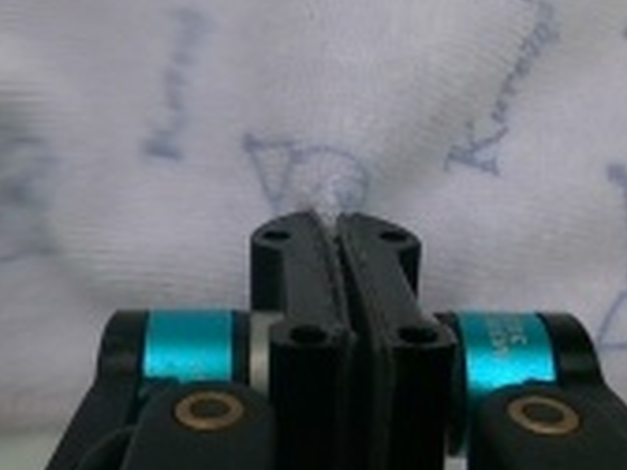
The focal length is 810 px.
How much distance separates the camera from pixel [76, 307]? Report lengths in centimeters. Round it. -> 13
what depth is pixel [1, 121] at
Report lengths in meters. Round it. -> 0.13
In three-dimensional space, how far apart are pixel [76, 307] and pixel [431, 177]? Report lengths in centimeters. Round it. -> 6
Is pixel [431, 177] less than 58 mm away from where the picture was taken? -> No
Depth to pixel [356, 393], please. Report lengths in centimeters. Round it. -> 9
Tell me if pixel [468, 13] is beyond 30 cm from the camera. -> No
